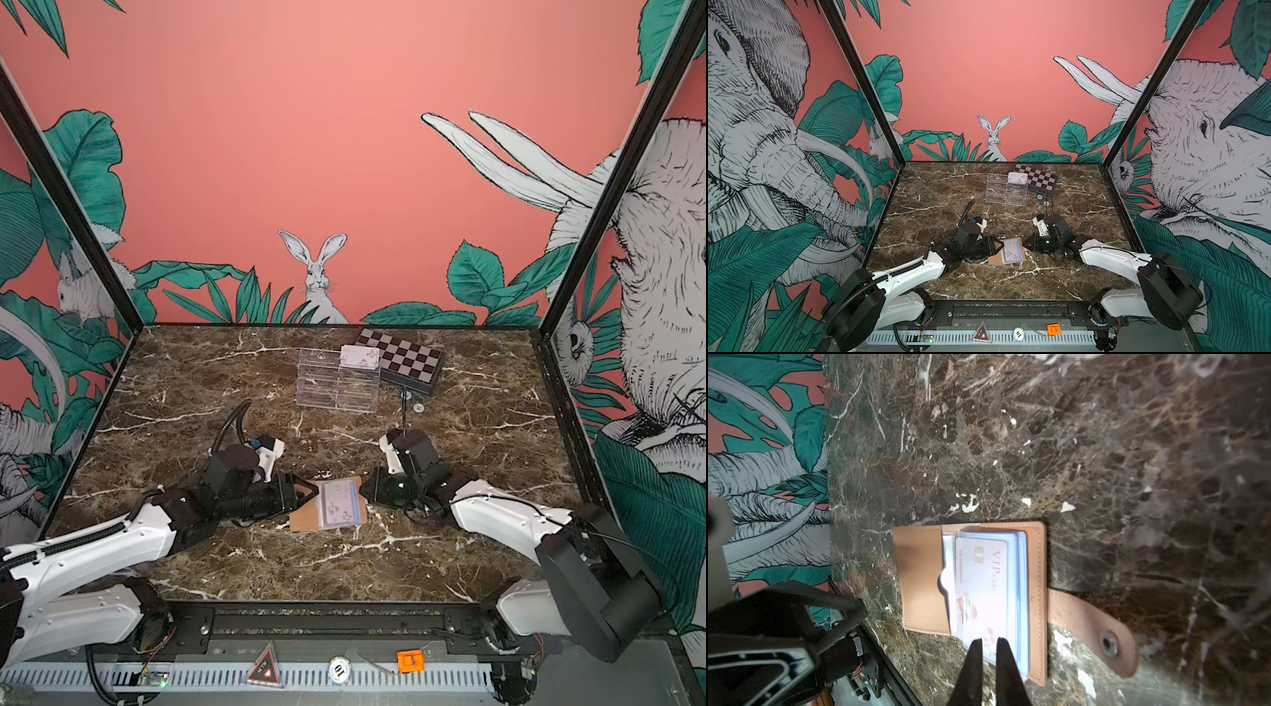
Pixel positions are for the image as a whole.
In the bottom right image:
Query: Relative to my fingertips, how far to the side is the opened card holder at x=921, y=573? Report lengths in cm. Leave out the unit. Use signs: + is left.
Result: +6
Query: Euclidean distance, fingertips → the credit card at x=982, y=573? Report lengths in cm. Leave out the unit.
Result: 7
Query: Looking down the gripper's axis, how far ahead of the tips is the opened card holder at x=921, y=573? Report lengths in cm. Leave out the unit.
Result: 10
